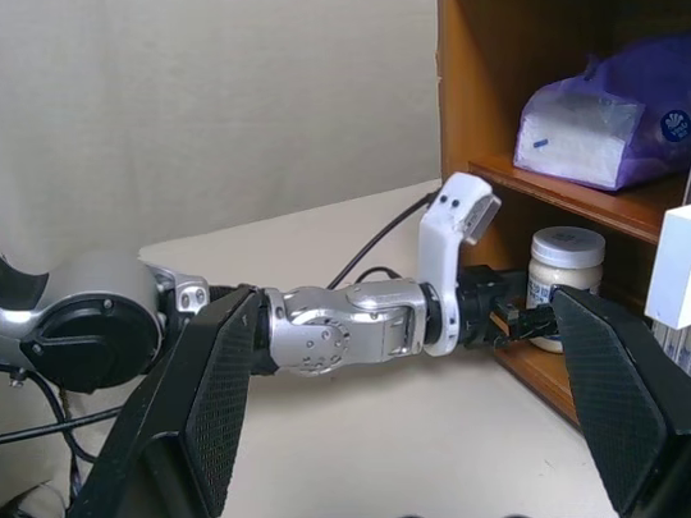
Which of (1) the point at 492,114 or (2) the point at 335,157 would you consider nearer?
(1) the point at 492,114

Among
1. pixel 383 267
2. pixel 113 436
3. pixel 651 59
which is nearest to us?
pixel 113 436

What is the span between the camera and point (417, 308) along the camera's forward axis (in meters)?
0.336

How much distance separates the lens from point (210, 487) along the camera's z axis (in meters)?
0.075

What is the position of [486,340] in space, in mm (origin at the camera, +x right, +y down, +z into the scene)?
(102, 59, 358)

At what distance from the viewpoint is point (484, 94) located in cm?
36.0

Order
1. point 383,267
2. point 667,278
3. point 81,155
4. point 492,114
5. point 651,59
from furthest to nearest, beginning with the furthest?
point 81,155 > point 383,267 > point 492,114 > point 651,59 > point 667,278

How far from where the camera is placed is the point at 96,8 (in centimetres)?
77.4

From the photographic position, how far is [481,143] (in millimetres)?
373

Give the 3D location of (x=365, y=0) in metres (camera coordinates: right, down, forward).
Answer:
(0.036, -0.461, 0.902)

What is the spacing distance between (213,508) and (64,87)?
0.890 meters

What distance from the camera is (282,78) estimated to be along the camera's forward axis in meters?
0.903

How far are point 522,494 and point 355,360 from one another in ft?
0.438

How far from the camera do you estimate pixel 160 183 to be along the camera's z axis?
2.980 feet

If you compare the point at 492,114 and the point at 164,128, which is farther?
the point at 164,128

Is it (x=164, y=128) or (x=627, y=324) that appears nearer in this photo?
(x=627, y=324)

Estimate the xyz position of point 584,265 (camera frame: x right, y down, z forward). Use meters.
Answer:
(0.163, 0.004, 0.335)

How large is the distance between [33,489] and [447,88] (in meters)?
1.177

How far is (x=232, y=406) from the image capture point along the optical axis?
8.9 centimetres

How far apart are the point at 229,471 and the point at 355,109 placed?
94.4 cm

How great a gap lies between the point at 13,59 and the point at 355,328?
0.745 m

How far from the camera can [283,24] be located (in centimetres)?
87.0

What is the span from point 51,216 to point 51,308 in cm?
69.6
